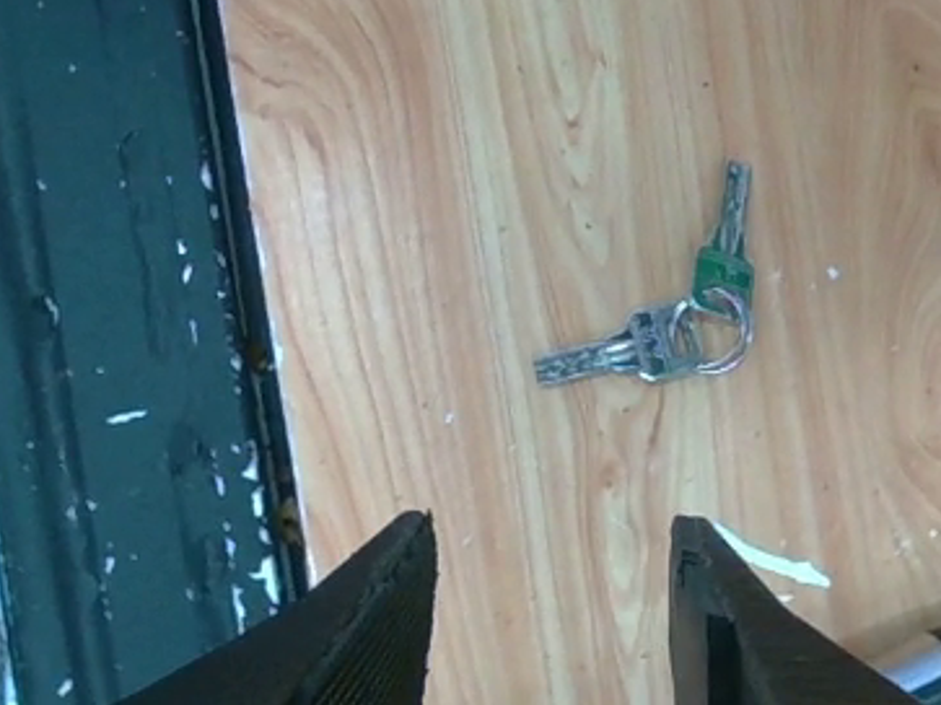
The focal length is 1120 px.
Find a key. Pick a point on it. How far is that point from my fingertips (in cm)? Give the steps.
Where the fingertips would meet: pixel (554, 544), depth ≈ 14.9 cm
Key: pixel (651, 351), depth ≈ 27.3 cm
Forward = object depth − fingertip depth = 27.3 − 14.9 = 12.4 cm
Right of the fingertips ≈ 1.9 cm
Down from the fingertips ≈ -3.1 cm
Total distance = √(forward² + right² + down²) = √(12.4² + 1.9² + (-3.1)²) = 12.9 cm
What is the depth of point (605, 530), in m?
0.273
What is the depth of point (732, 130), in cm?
28.1
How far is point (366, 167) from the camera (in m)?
0.271
